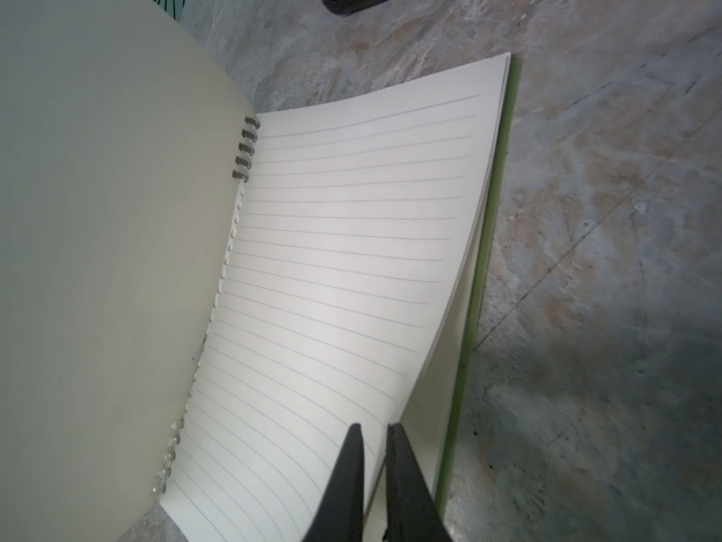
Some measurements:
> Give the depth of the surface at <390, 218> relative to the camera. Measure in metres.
About 0.148 m
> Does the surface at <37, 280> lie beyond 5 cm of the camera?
Yes
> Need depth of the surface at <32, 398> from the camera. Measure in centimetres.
About 13.9 cm
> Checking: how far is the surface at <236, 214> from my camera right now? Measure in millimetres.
About 219 mm
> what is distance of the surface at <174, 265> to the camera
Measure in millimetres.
About 179 mm
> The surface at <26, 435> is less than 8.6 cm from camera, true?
No
